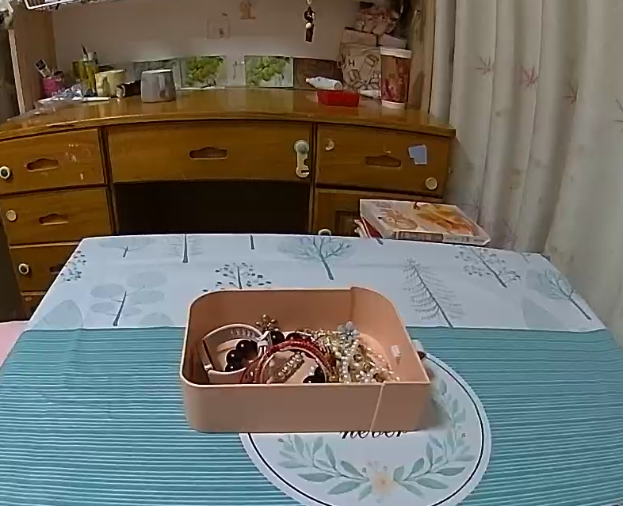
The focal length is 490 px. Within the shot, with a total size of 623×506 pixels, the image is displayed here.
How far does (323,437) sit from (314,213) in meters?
0.917

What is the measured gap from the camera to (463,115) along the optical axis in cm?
117.0

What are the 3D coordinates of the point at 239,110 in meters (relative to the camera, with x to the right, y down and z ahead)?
(-0.156, -0.348, 1.137)

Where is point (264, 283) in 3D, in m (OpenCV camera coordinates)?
(-0.051, 0.034, 0.526)

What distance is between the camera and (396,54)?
1.253 meters

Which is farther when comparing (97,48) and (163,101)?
(97,48)

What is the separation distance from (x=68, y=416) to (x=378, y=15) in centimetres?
147.2

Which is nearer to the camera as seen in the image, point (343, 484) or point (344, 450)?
point (343, 484)

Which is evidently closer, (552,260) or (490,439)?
(490,439)

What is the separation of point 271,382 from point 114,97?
1292 mm

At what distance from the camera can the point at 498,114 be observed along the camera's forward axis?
39.26 inches

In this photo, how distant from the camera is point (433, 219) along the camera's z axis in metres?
1.024

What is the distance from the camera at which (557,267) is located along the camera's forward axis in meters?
0.766

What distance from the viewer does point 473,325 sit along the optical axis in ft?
1.626

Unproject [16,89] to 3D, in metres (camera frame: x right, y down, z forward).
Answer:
(-0.839, -0.556, 1.235)

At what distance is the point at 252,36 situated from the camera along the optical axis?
1512mm

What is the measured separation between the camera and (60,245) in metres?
1.194

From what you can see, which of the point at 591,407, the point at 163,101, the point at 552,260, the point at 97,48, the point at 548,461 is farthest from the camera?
the point at 97,48

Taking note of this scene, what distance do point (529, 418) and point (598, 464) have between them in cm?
7.7

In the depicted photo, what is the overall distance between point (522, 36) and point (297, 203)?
75.7 cm

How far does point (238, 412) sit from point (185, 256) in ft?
0.952

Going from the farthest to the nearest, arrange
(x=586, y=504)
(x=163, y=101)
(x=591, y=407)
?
1. (x=163, y=101)
2. (x=591, y=407)
3. (x=586, y=504)

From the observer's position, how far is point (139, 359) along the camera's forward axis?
39.7 cm
